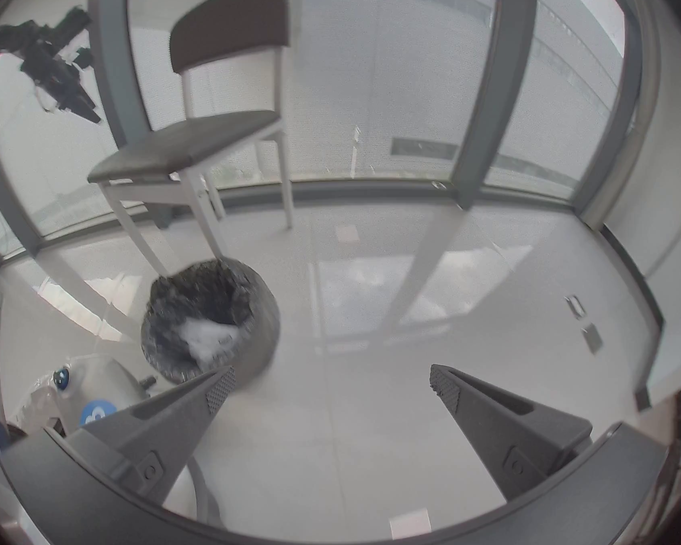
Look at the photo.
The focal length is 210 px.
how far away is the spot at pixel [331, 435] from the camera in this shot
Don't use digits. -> thirty-six centimetres
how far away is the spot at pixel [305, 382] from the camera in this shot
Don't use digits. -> forty-two centimetres
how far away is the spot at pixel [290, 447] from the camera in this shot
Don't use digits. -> thirty-four centimetres
